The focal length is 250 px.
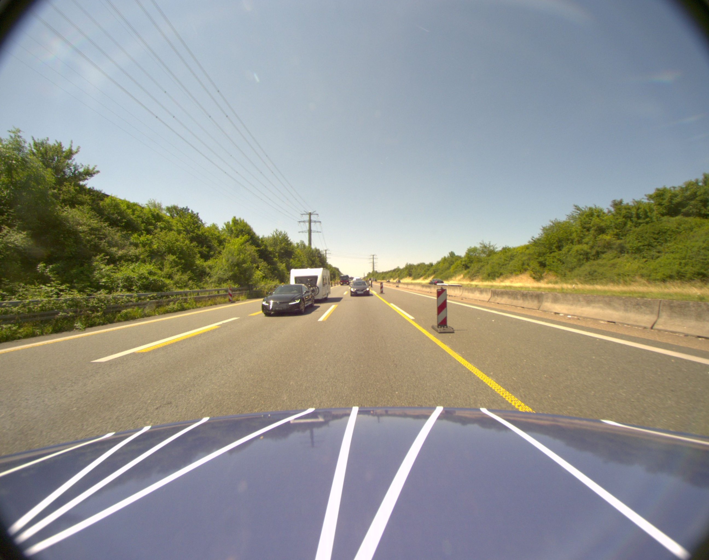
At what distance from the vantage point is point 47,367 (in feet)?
17.5

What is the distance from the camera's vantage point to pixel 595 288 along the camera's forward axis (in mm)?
26612

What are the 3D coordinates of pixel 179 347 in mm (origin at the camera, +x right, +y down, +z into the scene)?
(-4771, 1733, 6716)

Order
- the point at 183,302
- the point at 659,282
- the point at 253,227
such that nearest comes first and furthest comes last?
the point at 183,302, the point at 659,282, the point at 253,227

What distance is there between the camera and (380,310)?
12932mm

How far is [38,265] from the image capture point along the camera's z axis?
458 inches

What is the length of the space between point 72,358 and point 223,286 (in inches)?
667

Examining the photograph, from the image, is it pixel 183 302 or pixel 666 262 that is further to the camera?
pixel 666 262

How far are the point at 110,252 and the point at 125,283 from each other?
9.90 feet

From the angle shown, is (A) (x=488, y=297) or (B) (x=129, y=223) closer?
(A) (x=488, y=297)

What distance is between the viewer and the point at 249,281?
27472 mm

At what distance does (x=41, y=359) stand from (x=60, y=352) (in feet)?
2.57

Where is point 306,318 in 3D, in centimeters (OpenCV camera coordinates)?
(-216, 158, 1098)

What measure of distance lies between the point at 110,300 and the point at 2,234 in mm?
5361

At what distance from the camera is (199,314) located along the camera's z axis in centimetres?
1382

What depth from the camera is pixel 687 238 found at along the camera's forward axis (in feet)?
80.9

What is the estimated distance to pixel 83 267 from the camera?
13181mm

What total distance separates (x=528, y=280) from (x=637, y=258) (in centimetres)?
1435

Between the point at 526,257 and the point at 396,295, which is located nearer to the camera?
the point at 396,295

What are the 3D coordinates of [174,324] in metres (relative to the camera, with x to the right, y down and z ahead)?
(-7.70, 1.77, 10.60)

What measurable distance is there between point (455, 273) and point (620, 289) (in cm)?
5402

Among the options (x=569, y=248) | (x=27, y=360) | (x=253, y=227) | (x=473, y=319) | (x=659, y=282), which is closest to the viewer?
(x=27, y=360)

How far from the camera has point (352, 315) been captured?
11489 millimetres
